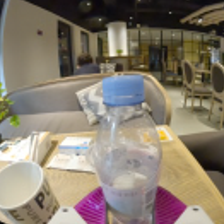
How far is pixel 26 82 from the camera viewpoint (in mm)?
2108

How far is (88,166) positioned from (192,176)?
0.25 metres

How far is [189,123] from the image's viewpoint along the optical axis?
2.13m

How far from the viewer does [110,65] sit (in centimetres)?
363.5

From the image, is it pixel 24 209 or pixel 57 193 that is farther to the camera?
pixel 57 193

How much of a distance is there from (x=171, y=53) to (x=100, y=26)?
123.72 inches

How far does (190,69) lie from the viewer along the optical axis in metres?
2.32

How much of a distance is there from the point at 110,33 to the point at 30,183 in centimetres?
520.6

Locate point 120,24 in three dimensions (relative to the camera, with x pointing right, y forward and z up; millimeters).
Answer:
(194, 4468, 2995)

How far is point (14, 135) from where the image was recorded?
1.01 m

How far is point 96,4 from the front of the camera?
148.35 inches

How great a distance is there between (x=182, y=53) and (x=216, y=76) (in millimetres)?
4343

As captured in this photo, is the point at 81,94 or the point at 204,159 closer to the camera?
the point at 204,159

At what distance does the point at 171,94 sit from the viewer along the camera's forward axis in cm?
390.5

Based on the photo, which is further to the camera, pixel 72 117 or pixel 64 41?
pixel 64 41

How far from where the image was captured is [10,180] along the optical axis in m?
0.16

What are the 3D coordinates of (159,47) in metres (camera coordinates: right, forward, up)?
(1.869, 5.514, 2.725)
